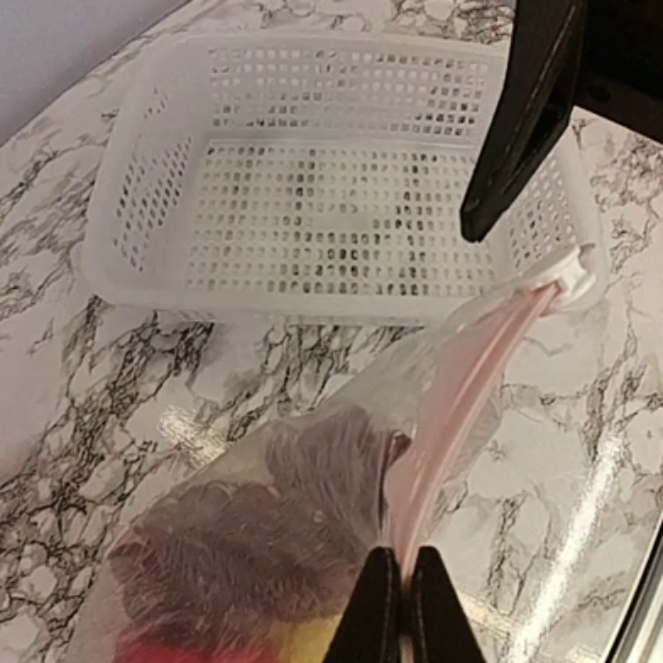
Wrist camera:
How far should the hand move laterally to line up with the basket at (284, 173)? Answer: 10.6 cm left.
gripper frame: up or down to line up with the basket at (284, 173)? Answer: Down.
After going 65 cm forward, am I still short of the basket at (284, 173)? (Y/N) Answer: N.
